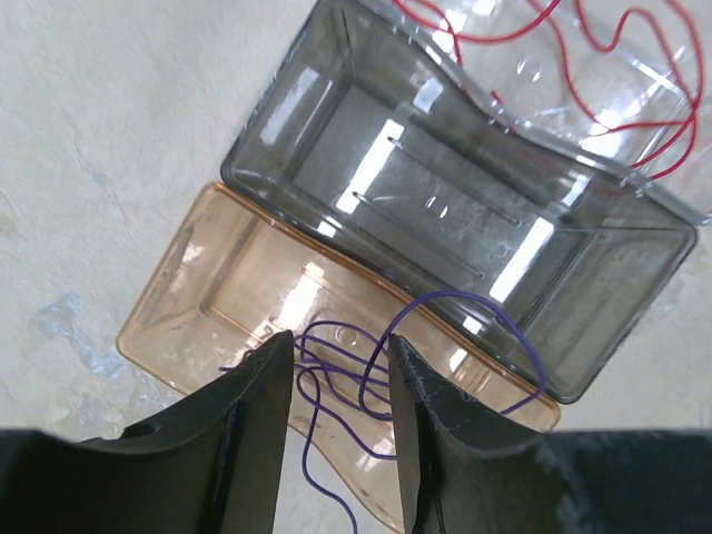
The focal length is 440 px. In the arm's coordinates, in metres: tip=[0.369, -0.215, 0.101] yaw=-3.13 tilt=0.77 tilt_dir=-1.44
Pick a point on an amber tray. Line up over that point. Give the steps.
Amber tray: pixel (223, 290)
Spot straight below the gripper: (361, 304)
Gap right in the image: about -0.074 m
Gap up in the image: about 0.006 m
Image right, in the arm's axes = (cos(yaw), sin(yaw)) = (cos(-3.13), sin(-3.13)) = (-1.000, -0.012)
Image up, in the arm's axes = (-sin(yaw), cos(yaw)) = (0.012, -1.000)
Move = gap right * image right + gap up * image up = -0.074 * (-1.000, -0.012) + 0.006 * (0.012, -1.000) = (0.074, -0.005) m
New position = tip + move = (0.369, -0.215) + (0.074, -0.005) = (0.443, -0.220) m
Length of the move = sqrt(0.074^2 + (-0.005)^2) = 0.074 m
Lined up to begin with (within 0.02 m)? 0.074 >= 0.02, so no
